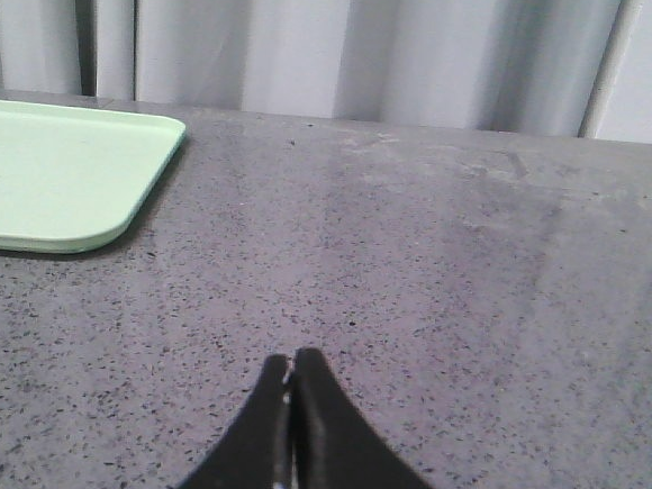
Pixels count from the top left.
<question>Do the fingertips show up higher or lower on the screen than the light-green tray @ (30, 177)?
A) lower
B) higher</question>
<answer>A)</answer>
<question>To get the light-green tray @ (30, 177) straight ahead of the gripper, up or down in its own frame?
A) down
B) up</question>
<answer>A)</answer>
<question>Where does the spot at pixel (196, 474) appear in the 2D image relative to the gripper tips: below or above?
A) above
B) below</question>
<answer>B)</answer>
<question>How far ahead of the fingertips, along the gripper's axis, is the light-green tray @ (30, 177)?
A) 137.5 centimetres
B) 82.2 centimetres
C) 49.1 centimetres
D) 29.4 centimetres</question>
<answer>D)</answer>
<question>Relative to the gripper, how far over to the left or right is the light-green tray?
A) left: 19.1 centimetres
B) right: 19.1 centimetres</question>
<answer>A)</answer>
